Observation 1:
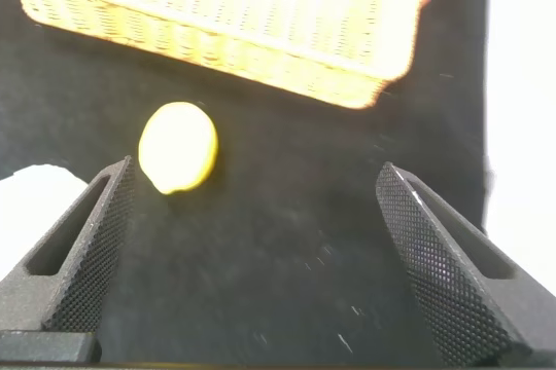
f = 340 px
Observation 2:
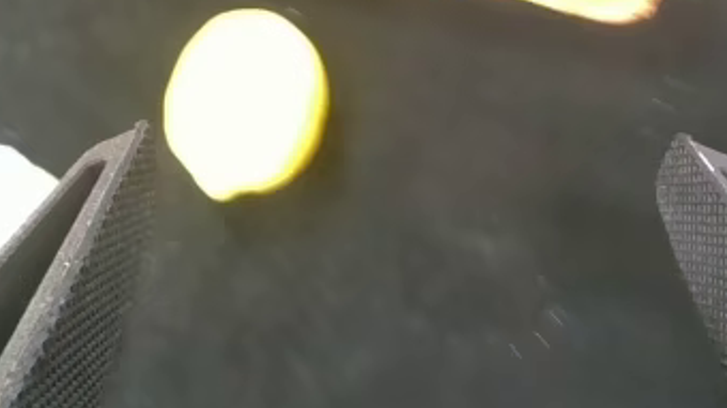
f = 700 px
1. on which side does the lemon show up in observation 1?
left
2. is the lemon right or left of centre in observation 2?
left
